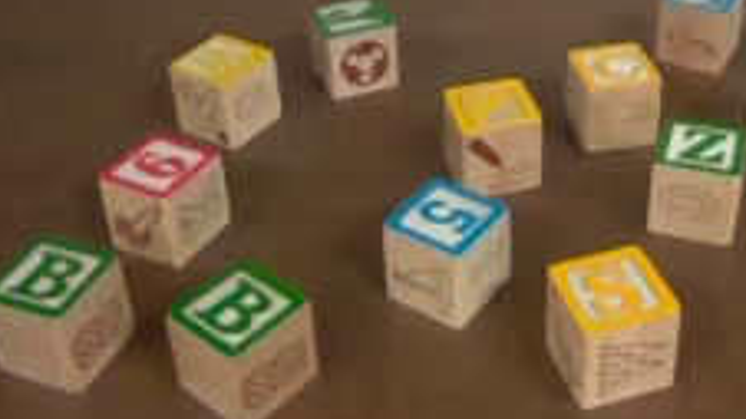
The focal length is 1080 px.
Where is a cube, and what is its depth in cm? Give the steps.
Location: (51, 305)
Edge pixels: (3, 369), (115, 257)
Size in pixels = √((115 − 3)² + (369 − 257)²) = 158 px
Real size ≈ 4.7 cm
Depth = focal length × real size ÷ size in pixels = 1080 × 4.7 ÷ 158 = 32.1 cm
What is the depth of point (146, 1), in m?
0.528
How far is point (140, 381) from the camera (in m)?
0.319
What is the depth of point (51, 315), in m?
0.300
